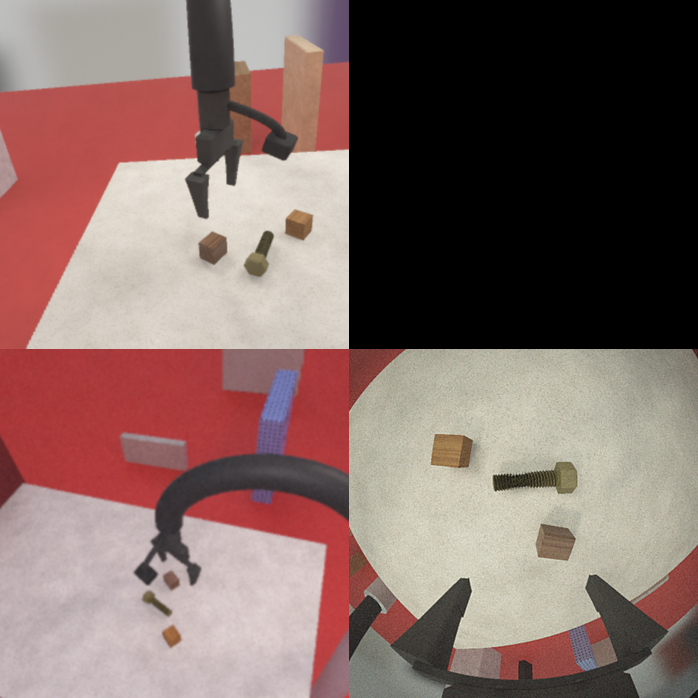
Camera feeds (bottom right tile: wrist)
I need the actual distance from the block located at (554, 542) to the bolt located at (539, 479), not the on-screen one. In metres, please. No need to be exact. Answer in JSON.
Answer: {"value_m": 0.07}
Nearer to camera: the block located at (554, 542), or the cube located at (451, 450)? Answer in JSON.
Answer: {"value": "cube"}
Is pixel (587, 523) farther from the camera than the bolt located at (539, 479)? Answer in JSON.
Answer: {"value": true}
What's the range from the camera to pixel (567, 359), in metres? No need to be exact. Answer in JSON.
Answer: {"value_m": 0.12}
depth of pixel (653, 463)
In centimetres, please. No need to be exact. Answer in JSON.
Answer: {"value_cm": 17}
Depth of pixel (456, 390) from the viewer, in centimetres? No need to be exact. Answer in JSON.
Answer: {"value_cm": 13}
